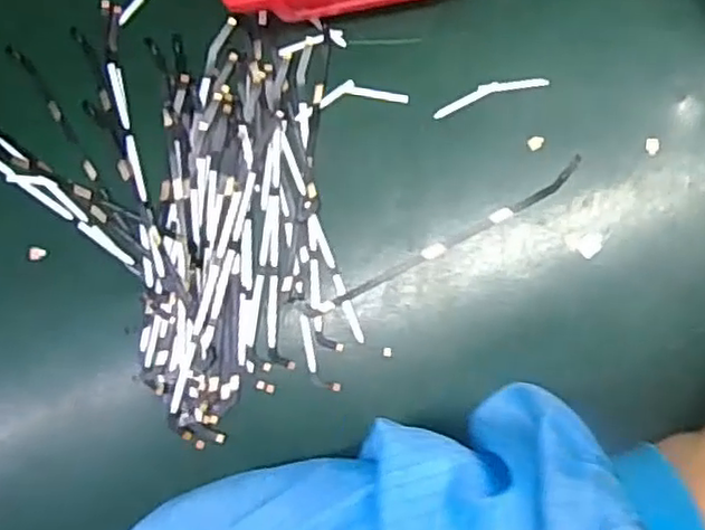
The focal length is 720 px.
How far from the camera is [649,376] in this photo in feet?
0.98

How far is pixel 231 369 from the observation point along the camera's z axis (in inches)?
13.24

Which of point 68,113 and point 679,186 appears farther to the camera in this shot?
point 68,113

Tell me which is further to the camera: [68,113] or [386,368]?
[68,113]

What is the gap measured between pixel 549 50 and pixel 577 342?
13.2 centimetres

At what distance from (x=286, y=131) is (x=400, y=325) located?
10.3 cm

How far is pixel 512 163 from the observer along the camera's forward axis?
1.036 feet

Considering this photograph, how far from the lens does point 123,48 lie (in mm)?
355

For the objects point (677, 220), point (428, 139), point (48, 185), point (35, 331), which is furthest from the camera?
point (35, 331)

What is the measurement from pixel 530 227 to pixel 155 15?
20.3cm

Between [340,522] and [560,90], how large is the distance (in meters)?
0.20

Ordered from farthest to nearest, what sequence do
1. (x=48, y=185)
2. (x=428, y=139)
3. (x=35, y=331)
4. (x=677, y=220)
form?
1. (x=35, y=331)
2. (x=48, y=185)
3. (x=428, y=139)
4. (x=677, y=220)

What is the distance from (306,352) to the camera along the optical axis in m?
0.33

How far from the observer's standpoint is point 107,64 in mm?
353

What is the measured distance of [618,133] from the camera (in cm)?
30.8

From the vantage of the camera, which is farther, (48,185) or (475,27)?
(48,185)

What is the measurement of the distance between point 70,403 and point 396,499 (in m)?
0.81

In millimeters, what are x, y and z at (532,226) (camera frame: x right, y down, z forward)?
(80, -17, 311)

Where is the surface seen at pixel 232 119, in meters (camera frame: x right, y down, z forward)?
(-0.054, -0.067, 0.340)

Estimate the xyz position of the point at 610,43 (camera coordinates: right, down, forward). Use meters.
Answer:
(0.117, -0.101, 0.312)

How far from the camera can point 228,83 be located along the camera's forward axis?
34.2 centimetres

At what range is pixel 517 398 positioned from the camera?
271 millimetres

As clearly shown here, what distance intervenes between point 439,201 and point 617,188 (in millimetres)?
79
